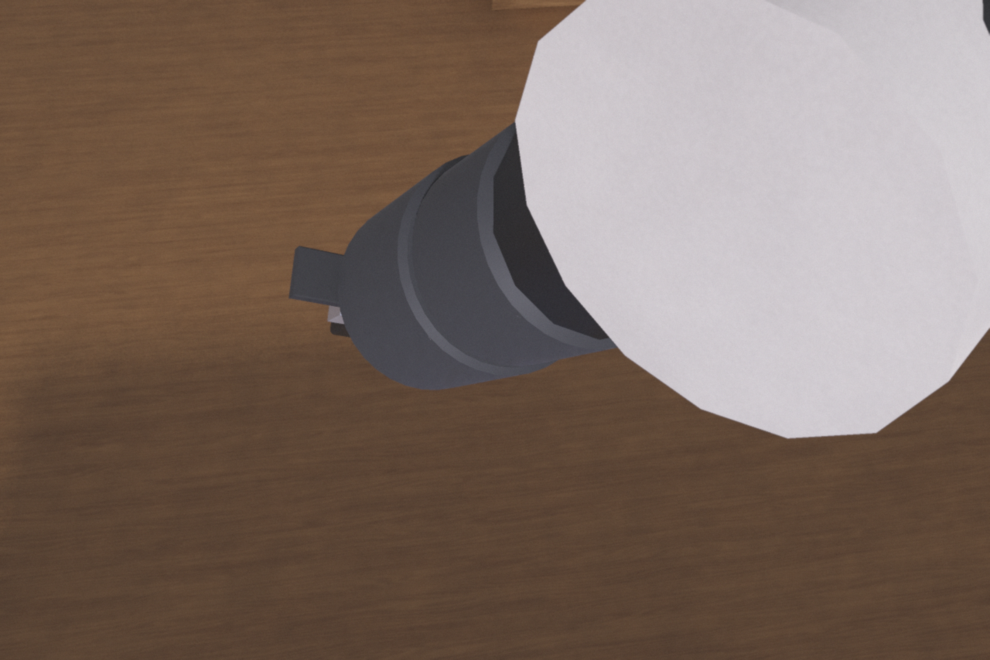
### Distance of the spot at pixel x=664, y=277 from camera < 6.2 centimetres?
No.

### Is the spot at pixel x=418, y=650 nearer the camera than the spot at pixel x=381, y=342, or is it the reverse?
The spot at pixel x=381, y=342.

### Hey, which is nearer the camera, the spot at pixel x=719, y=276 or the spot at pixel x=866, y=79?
The spot at pixel x=866, y=79.

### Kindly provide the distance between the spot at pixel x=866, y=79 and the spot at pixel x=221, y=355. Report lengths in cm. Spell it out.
One hundred sixty-six centimetres.

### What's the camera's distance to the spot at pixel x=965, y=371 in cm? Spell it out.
One hundred sixty-six centimetres.

